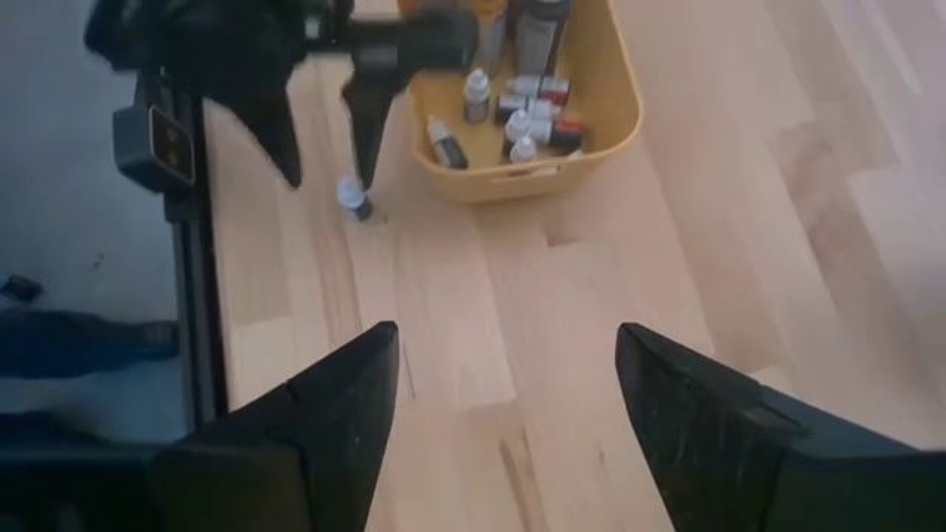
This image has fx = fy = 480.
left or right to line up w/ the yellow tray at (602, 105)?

right

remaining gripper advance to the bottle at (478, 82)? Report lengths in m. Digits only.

0.271

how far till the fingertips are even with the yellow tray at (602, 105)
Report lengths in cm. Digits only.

25.6

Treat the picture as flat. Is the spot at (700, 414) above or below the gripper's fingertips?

below

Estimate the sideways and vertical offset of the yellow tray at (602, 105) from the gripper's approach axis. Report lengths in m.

right: 0.079, then up: 0.043

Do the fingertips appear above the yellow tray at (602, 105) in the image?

no

